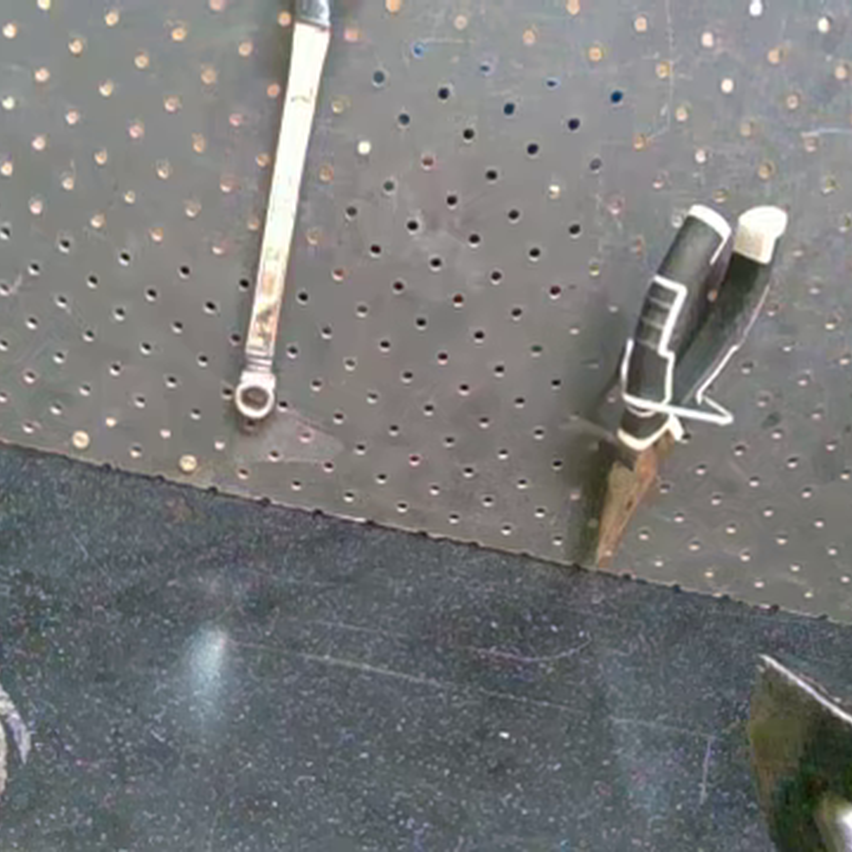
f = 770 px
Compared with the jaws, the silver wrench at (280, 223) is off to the left.
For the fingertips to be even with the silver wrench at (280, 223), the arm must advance 9.5 inches.
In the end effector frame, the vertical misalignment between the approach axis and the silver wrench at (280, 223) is 0.4 inches up.
